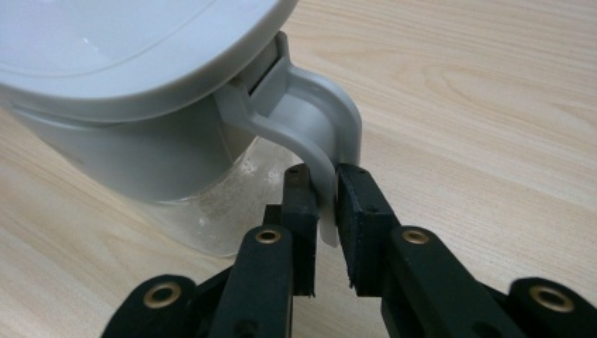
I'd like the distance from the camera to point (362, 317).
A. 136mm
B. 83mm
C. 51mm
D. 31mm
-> A
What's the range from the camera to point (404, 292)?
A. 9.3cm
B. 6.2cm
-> B
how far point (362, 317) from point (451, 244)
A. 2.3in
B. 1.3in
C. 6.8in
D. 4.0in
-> A
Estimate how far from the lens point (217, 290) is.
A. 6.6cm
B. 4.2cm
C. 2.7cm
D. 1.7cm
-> A
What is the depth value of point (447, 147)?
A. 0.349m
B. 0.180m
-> B
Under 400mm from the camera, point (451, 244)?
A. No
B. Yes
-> B
